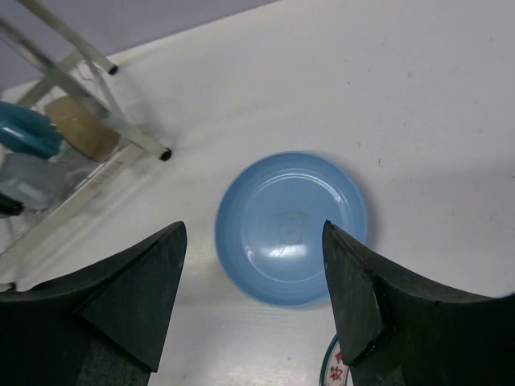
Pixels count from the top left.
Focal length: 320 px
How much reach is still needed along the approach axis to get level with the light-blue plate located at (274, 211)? About 17.4 cm
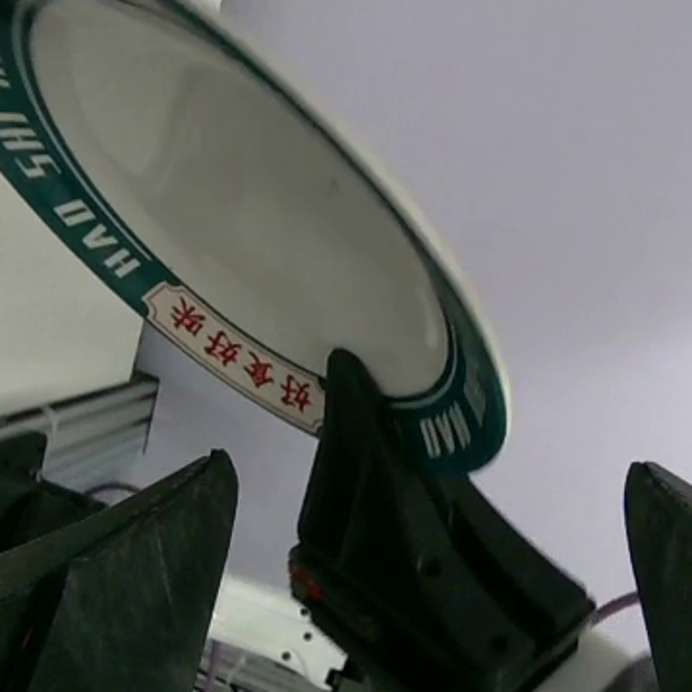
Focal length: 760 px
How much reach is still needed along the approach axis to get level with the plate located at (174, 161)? About 12.0 cm
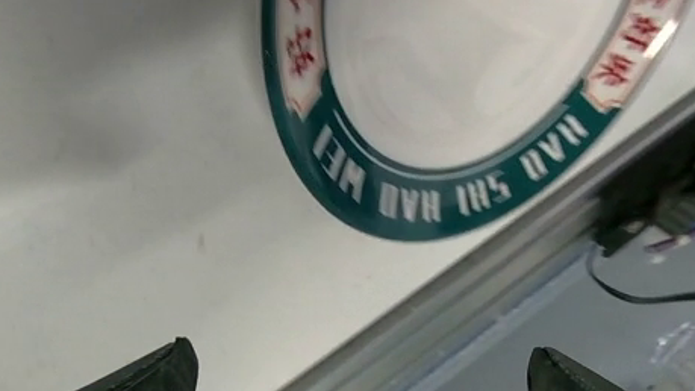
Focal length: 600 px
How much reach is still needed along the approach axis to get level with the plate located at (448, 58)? About 12.9 cm
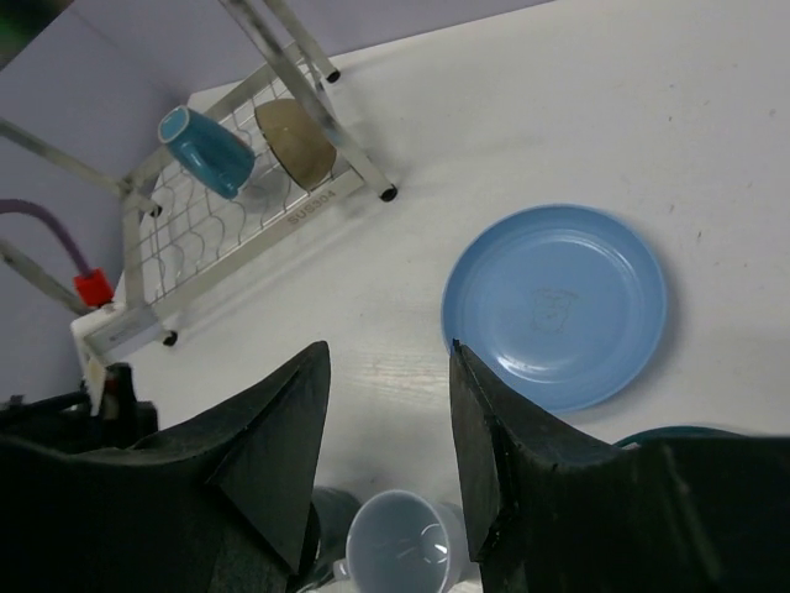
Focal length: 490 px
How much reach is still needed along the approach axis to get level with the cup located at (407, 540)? About 1.7 cm
